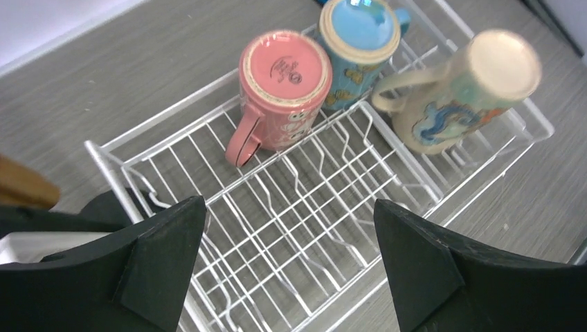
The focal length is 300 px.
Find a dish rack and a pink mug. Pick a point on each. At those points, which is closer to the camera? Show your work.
Dish rack: pixel (288, 270), depth ≈ 37.5 cm
Pink mug: pixel (284, 65), depth ≈ 27.0 cm
Depths: 27.0 < 37.5
Answer: pink mug
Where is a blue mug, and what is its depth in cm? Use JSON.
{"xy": [361, 29], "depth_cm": 29.0}
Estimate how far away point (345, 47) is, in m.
0.284
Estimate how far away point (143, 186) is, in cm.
37.8
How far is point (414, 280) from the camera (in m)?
0.099
